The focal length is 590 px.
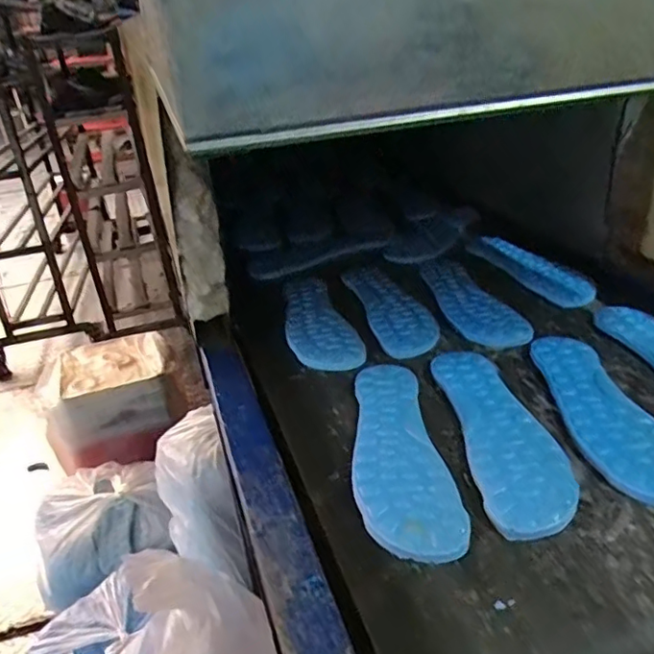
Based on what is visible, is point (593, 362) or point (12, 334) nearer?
point (593, 362)

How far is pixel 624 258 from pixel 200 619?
0.76 metres

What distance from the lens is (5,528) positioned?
1415 mm

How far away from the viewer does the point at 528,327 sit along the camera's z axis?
0.69 meters

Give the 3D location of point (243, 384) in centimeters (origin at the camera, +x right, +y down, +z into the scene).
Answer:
(-9.1, 6.3, 63.6)

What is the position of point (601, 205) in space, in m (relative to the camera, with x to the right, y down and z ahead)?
(0.375, -0.167, 0.806)

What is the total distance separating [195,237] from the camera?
25.48 inches

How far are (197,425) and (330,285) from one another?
1.265 ft

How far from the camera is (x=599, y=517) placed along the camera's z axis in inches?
17.36

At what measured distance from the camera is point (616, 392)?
565 mm

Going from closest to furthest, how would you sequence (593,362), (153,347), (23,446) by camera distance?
(593,362) < (153,347) < (23,446)

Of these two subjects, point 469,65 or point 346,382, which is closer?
point 469,65

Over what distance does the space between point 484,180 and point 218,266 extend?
0.58m

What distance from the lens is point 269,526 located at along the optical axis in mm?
453

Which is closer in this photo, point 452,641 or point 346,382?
point 452,641

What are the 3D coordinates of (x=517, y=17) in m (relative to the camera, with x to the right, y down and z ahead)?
(0.106, -0.172, 0.328)

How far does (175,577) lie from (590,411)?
557 mm

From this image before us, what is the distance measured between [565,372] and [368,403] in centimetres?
20.5

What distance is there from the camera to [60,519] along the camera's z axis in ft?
3.71

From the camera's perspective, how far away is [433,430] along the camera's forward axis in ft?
1.79

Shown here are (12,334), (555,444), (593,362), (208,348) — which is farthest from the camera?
(12,334)

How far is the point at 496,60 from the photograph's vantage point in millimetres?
340

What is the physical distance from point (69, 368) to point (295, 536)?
1111mm
